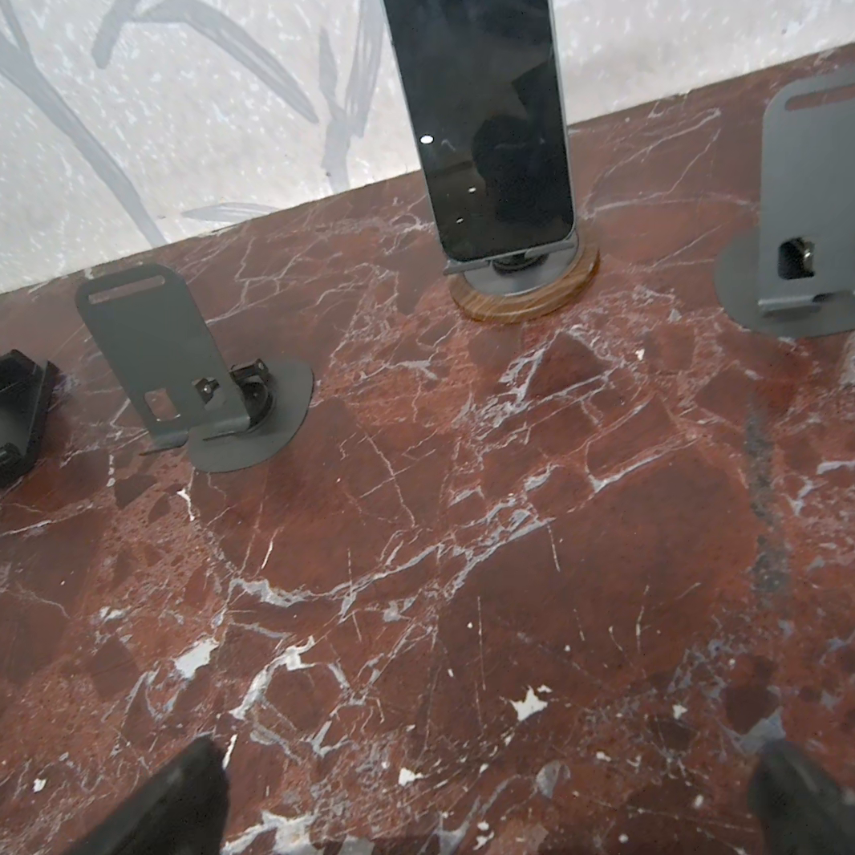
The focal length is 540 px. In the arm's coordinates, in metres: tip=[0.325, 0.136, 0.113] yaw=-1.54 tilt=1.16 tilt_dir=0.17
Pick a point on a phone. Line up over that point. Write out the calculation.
Phone: pixel (472, 36)
Where the gripper would land: (575, 833)
Error right in the picture ~ 0.008 m, ignoring height (the point only appears left of the landing spot because of the viewpoint)
Error up in the picture ~ 0.261 m
Picture right, in the arm's axes = (cos(yaw), sin(yaw)) = (cos(-1.54), sin(-1.54)) = (0.031, -1.000)
Picture up, in the arm's axes = (-sin(yaw), cos(yaw)) = (1.000, 0.031)
Move = error right * picture right + error up * picture up = 0.008 * (0.031, -1.000) + 0.261 * (1.000, 0.031) = (0.261, 0.000) m
Goal = tip + move = (0.325, 0.136) + (0.261, 0.000) = (0.586, 0.136) m
Distance to move = sqrt(0.261**2 + 0.000**2) = 0.261 m
Lined up before moving (within 0.02 m)? 0.261 >= 0.02, so no
